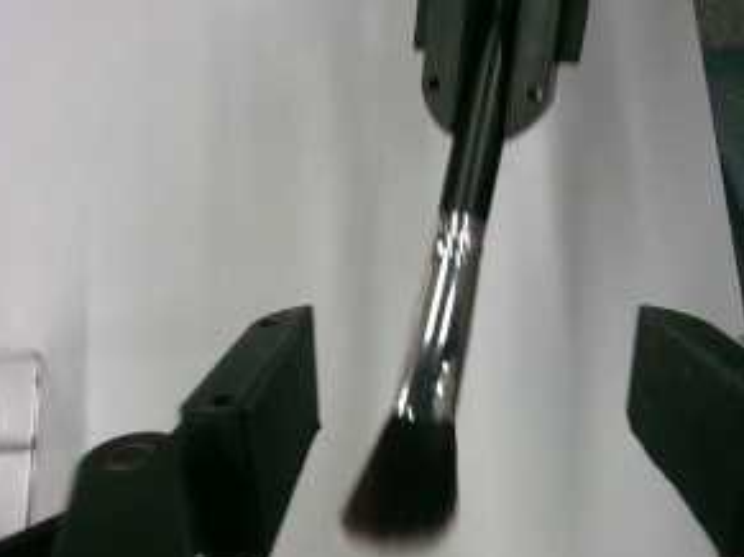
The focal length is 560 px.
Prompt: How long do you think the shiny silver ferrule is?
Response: 1.9 inches

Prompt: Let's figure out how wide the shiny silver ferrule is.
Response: 0.5 inches

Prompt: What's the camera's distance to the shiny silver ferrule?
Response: 5.0 inches

